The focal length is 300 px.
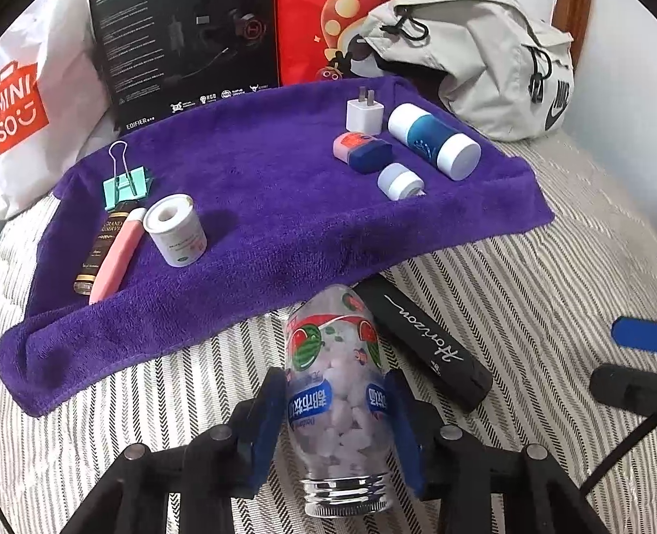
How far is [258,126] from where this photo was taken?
25.5 centimetres

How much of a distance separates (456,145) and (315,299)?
0.155 meters

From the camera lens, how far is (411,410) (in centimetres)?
8.1

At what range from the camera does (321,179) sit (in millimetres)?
202

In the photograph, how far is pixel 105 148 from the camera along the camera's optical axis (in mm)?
206

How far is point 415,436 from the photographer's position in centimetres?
7.0

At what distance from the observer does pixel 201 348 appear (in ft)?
0.430

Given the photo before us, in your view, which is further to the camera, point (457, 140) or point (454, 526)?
point (457, 140)

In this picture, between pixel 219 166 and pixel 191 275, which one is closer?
pixel 191 275

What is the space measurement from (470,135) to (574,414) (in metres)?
0.209

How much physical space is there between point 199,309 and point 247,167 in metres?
0.135

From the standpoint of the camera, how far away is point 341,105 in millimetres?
272

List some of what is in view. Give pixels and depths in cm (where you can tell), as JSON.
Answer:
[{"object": "white tape roll", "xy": [177, 229], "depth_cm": 13.7}, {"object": "black headphone box", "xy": [185, 42]}]

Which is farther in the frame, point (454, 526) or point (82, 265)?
point (82, 265)

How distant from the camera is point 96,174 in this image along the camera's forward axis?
20.1cm

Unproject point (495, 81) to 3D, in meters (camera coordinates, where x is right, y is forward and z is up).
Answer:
(0.164, 0.221, 0.193)

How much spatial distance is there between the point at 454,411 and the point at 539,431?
0.163ft

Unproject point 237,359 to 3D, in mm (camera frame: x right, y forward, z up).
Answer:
(-42, 127, -42)
